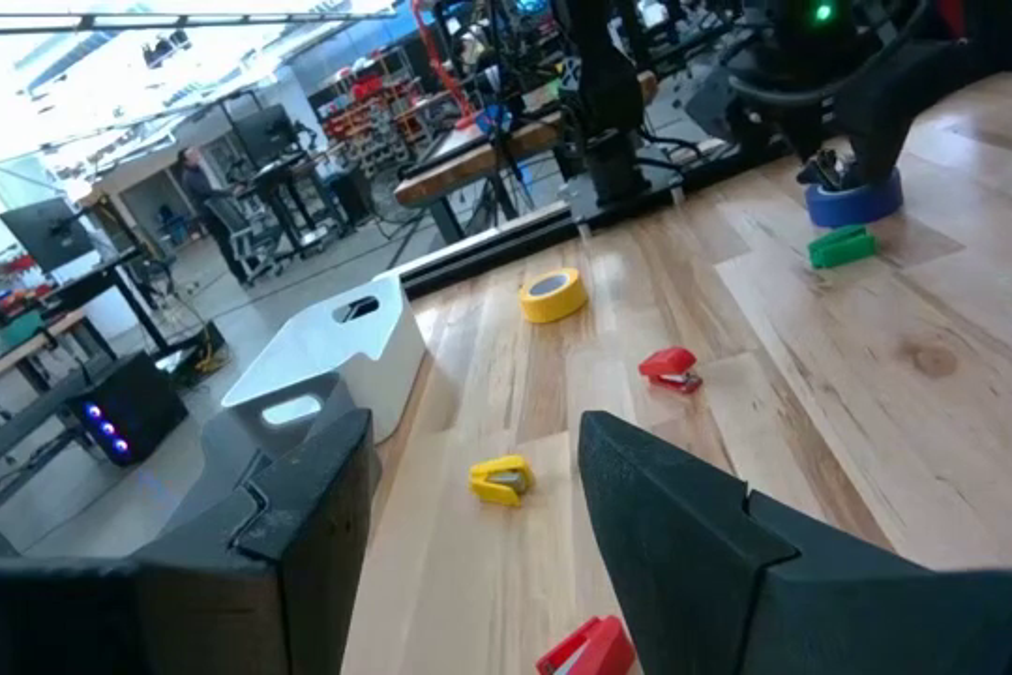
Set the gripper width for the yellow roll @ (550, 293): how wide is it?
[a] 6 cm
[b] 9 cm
[a]
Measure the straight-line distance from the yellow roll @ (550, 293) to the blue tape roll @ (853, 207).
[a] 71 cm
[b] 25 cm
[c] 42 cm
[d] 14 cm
[b]
